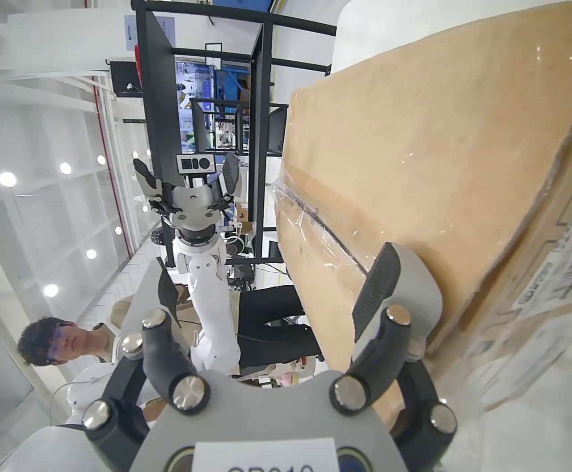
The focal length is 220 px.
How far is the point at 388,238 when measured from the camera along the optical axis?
107 millimetres

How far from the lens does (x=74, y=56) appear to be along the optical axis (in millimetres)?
2354

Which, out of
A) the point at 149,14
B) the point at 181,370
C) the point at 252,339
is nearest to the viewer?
the point at 181,370

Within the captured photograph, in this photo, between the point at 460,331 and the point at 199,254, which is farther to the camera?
the point at 199,254

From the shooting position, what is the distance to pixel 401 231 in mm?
99

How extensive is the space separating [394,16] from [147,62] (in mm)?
608

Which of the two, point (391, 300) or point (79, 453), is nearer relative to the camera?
point (391, 300)

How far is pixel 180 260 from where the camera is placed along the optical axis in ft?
1.317

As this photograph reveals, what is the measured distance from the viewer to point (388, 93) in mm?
105

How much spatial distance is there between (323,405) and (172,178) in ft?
2.780

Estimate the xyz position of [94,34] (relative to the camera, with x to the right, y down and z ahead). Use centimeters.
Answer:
(-226.6, -245.0, 230.6)

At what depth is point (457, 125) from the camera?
78 millimetres

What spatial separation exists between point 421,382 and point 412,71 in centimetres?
12.7

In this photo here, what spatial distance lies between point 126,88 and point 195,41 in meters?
1.104

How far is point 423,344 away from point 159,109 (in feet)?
2.684

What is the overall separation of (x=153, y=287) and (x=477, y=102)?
143 millimetres

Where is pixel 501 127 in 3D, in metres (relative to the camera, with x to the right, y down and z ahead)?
(0.073, -0.036, 0.066)

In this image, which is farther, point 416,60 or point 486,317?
point 416,60

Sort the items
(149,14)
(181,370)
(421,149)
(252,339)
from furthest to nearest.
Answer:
1. (252,339)
2. (149,14)
3. (421,149)
4. (181,370)

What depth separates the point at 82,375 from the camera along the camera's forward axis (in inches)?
16.45

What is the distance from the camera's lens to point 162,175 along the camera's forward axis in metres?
0.671

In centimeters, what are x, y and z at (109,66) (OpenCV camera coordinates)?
(-219.9, -216.4, 254.5)

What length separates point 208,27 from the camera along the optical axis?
2578 mm
